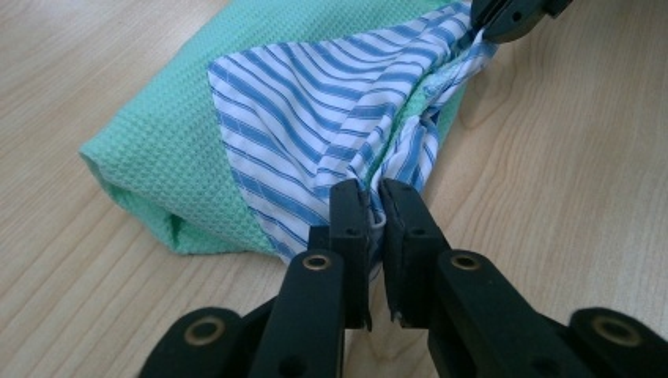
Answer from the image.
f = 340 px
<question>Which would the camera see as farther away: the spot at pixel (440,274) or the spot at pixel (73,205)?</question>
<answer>The spot at pixel (73,205).</answer>
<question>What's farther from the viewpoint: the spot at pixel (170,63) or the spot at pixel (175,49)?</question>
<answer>The spot at pixel (175,49).</answer>
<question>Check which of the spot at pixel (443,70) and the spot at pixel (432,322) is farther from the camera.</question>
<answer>The spot at pixel (443,70).</answer>
